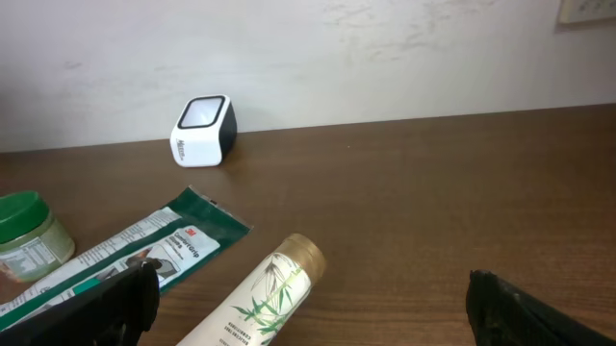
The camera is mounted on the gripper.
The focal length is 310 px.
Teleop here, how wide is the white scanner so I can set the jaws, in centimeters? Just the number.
11.6
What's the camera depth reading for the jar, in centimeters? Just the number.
33.3
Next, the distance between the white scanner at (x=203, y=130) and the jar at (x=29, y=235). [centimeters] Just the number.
26.3
